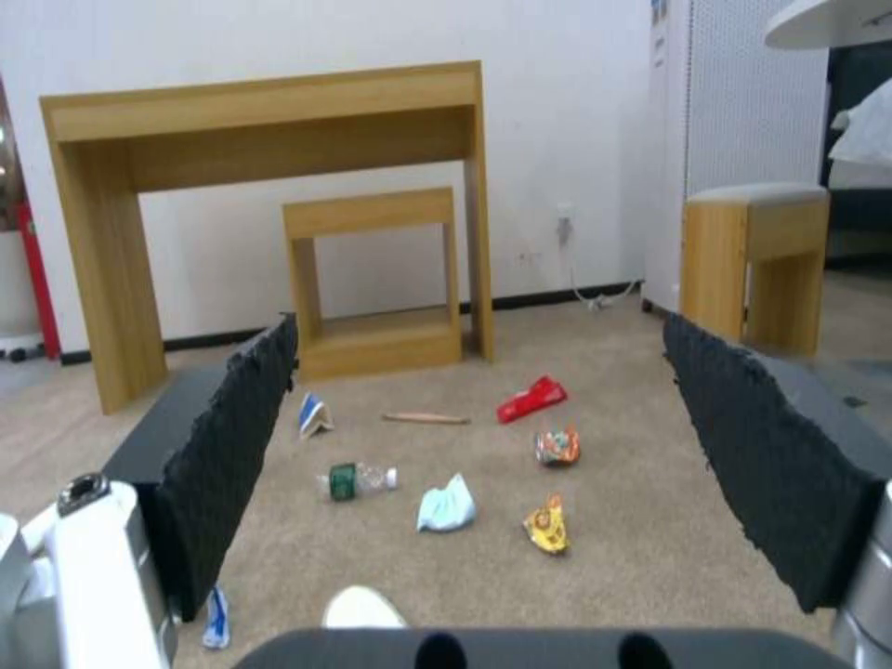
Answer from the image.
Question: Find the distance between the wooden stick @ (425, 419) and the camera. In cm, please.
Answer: Estimated at 127 cm.

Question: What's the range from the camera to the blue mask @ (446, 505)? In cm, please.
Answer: Looks like 88 cm.

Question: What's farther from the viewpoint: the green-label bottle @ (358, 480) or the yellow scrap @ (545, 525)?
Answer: The green-label bottle is further.

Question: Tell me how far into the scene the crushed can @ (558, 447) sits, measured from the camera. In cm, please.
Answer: It's roughly 102 cm from the lens.

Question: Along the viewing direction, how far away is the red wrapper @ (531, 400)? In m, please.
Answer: 1.26 m or so.

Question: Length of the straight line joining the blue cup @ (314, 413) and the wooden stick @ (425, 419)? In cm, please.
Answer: Just about 31 cm.

